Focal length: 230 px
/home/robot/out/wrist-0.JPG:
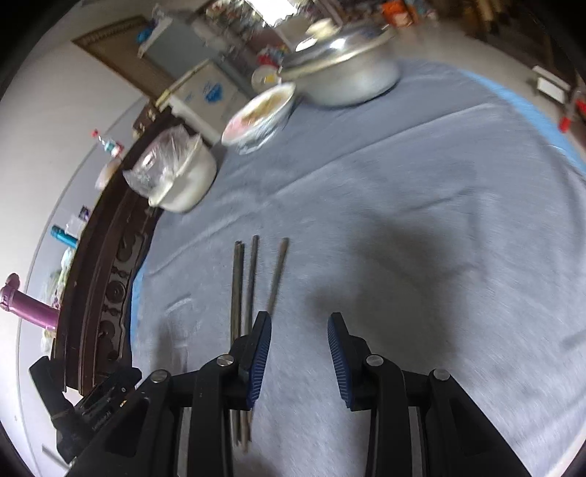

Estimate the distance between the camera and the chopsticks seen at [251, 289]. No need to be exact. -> 10 inches
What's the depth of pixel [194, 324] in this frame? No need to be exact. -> 11 inches
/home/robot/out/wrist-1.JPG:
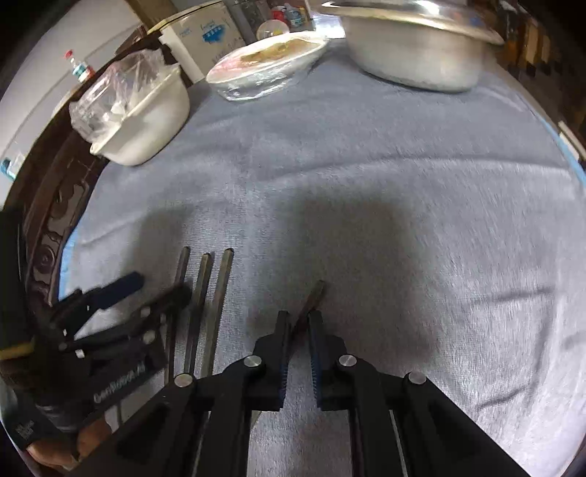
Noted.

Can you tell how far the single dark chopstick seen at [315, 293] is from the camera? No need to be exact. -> 5 inches
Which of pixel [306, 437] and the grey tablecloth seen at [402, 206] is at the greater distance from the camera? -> the grey tablecloth seen at [402, 206]
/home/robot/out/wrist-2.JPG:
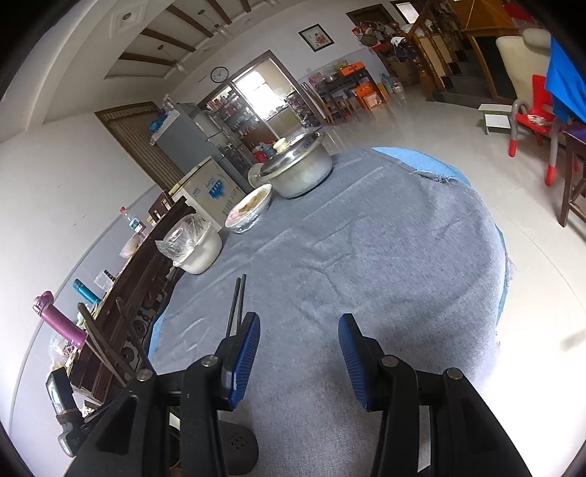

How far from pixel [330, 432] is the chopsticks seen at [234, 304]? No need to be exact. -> 12 inches
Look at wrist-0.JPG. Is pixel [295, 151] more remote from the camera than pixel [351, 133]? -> yes
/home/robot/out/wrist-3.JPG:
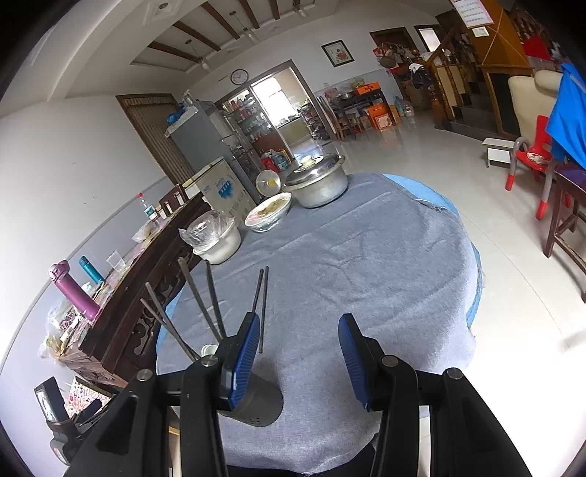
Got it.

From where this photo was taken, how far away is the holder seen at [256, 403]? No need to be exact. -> 9 inches
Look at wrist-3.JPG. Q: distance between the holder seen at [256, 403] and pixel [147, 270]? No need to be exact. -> 26 inches
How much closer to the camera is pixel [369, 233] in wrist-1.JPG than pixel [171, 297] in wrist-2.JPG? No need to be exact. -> 22 inches
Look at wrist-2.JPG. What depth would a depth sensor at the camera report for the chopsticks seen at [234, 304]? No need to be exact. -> 17 inches
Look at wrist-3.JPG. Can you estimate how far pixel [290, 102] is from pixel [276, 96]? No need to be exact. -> 14 inches
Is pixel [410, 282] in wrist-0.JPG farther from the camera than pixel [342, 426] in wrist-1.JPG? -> yes
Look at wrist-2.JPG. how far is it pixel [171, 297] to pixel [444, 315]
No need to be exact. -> 31 inches
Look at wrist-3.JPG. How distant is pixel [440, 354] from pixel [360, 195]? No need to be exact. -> 19 inches
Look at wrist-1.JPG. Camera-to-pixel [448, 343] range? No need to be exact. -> 4 inches
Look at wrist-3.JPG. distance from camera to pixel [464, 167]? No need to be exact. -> 56 inches
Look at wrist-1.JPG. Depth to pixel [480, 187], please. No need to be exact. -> 5 inches
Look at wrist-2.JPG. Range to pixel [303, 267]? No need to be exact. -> 15 inches
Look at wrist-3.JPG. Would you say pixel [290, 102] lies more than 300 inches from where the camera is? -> no
